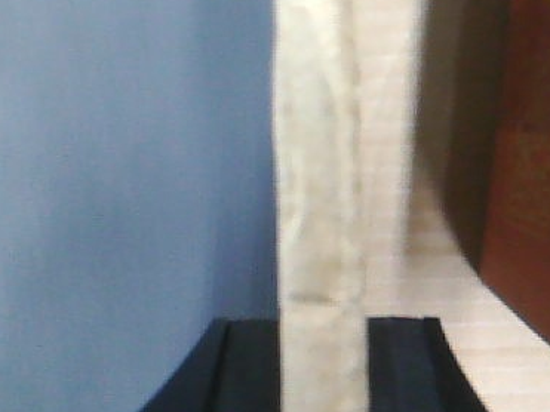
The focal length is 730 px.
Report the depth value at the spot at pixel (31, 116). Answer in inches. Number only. 14.6
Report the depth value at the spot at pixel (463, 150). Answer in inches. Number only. 10.0
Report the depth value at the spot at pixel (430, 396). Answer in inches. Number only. 3.4
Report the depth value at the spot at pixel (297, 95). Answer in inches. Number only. 2.9
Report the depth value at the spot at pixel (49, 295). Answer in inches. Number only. 14.5
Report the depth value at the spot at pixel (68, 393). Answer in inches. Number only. 14.6
